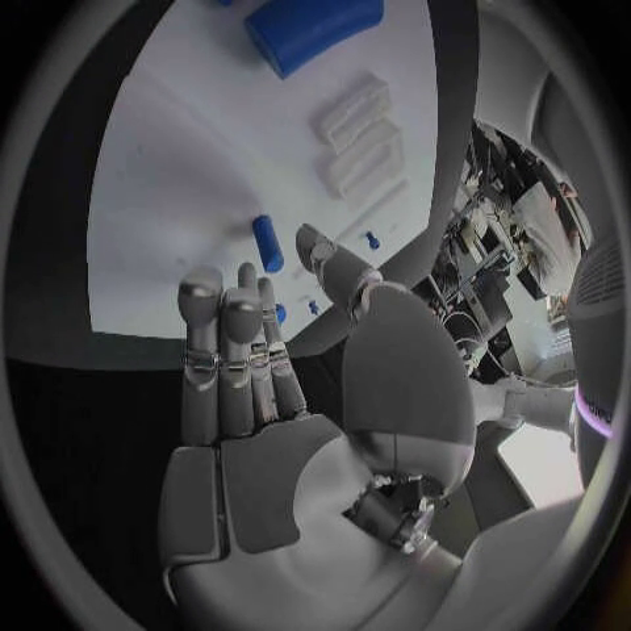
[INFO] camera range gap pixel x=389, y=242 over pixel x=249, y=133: 7 inches
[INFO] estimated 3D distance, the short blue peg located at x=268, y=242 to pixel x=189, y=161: 3 inches
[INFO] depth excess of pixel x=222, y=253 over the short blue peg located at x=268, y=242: 1 inch
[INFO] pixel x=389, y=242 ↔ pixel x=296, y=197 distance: 8 inches
